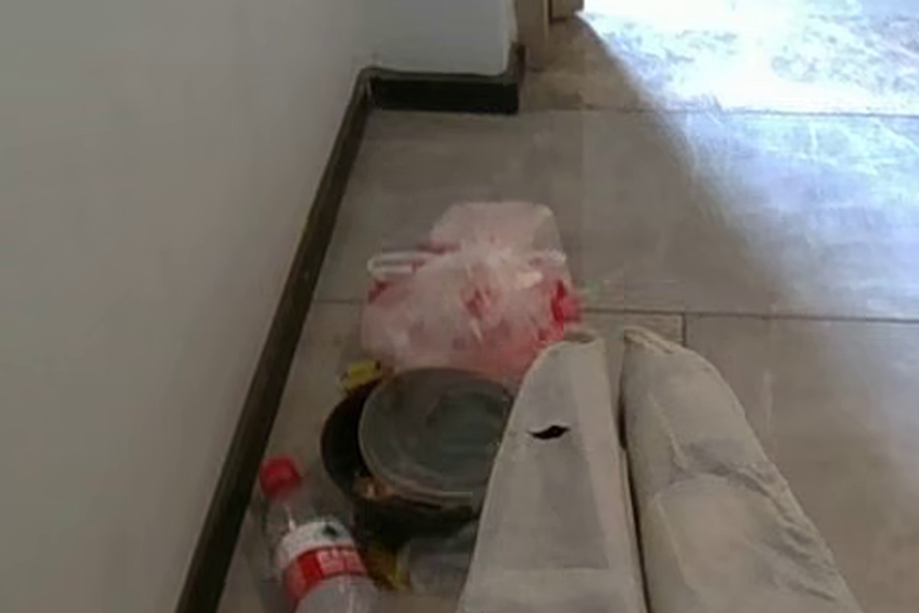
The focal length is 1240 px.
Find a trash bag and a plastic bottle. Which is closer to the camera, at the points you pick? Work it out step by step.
Trash bag: pixel (473, 296), depth ≈ 105.0 cm
Plastic bottle: pixel (314, 555), depth ≈ 90.4 cm
Compare the depths: 90.4 < 105.0
Answer: plastic bottle
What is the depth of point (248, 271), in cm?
103.3
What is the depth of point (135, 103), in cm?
77.1
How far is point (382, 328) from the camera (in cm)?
105.2
